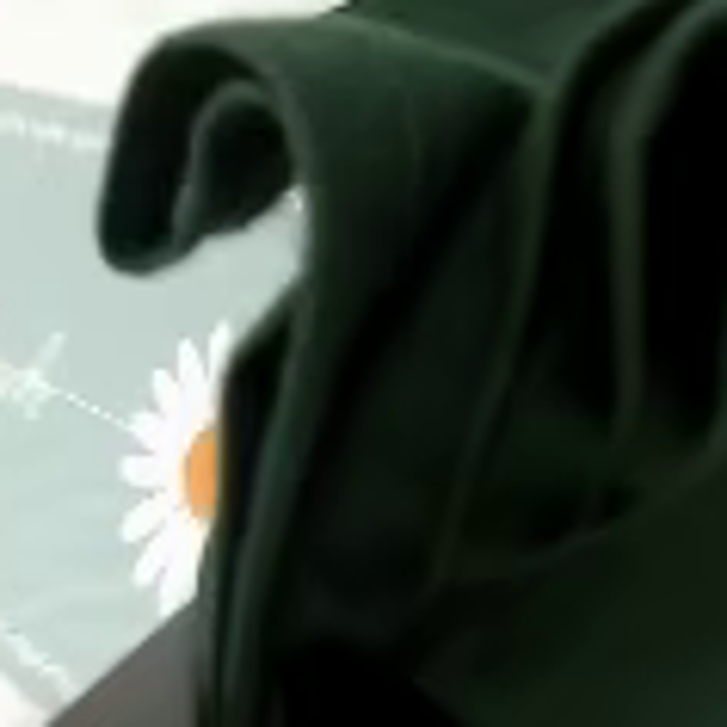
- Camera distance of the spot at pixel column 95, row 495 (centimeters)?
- 60.6 centimeters from the camera.
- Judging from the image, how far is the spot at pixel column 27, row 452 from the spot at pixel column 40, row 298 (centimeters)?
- I get 7.2 centimeters.
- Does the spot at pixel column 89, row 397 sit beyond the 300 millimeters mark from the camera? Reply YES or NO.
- YES
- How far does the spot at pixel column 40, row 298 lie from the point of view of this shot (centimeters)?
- That's 64.9 centimeters.
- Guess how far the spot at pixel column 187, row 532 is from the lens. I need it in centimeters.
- About 56.4 centimeters.
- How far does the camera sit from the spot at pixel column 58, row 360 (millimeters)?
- The camera is 634 millimeters from the spot at pixel column 58, row 360.
